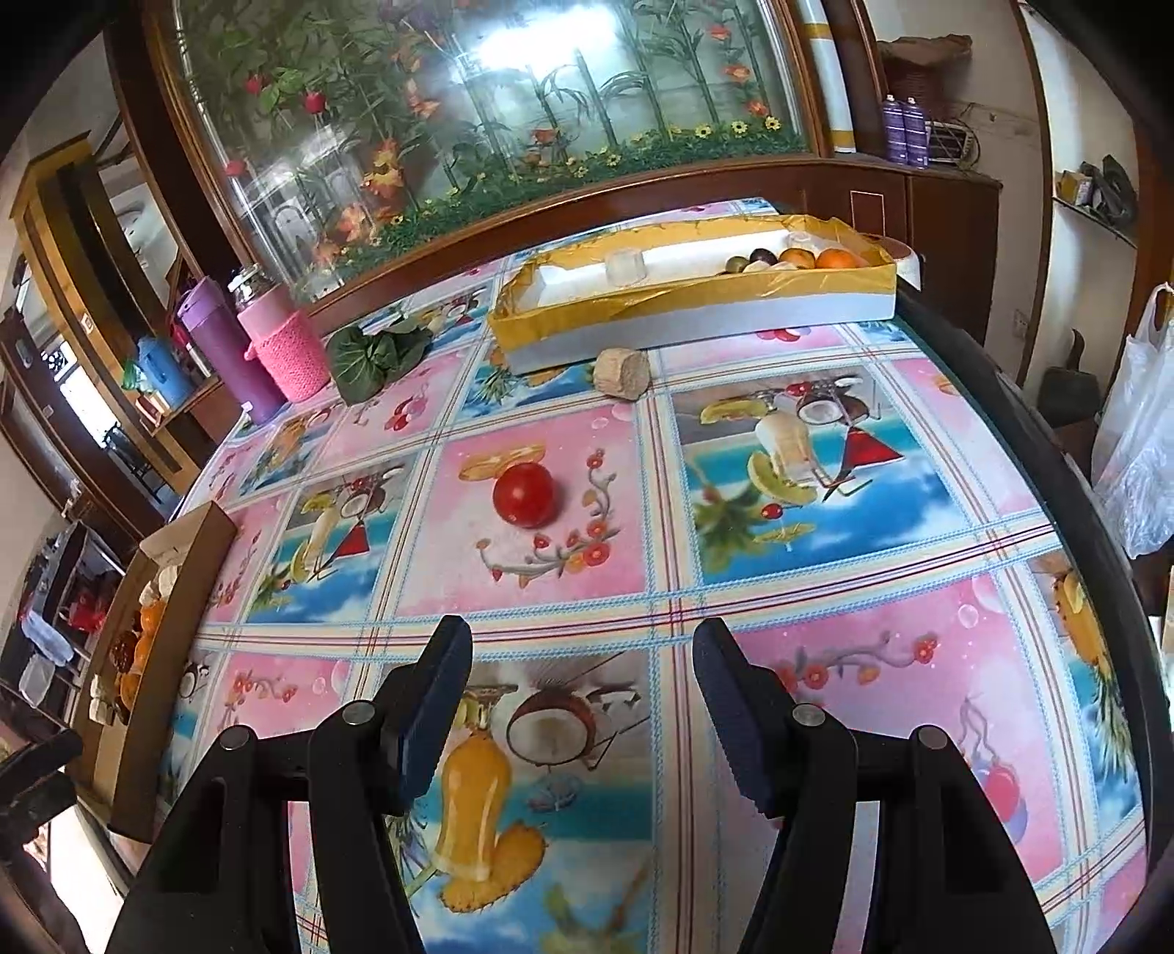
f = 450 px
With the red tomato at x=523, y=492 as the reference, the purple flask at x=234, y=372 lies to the left in the picture.
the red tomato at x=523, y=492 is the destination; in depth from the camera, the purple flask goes closer
